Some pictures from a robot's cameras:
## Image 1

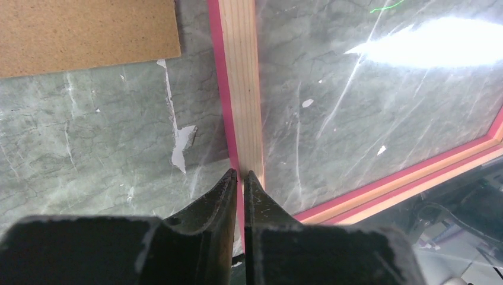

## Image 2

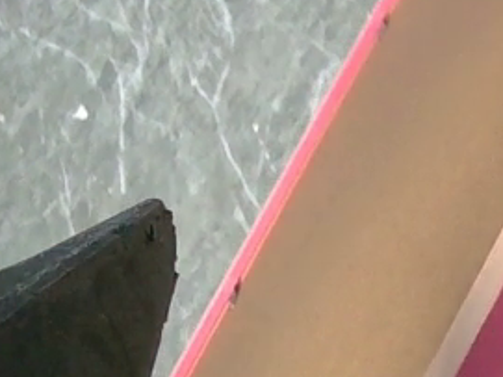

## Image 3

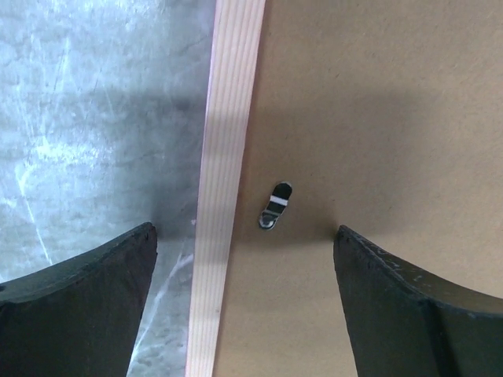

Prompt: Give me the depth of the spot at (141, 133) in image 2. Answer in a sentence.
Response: The depth is 563 mm.

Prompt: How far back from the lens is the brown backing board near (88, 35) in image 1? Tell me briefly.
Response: Somewhere near 99 mm.

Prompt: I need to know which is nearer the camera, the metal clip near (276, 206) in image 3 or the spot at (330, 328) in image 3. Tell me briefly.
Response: the metal clip near (276, 206) in image 3

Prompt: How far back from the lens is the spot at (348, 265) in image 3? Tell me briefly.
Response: Roughly 121 mm.

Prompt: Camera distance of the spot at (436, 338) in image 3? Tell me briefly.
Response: Somewhere near 62 mm.

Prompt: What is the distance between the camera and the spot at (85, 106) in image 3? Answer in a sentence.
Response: It's 125 mm away.

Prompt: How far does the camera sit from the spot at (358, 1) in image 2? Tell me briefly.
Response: Somewhere near 501 mm.

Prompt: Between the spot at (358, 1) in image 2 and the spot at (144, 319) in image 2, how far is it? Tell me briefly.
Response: 394 mm

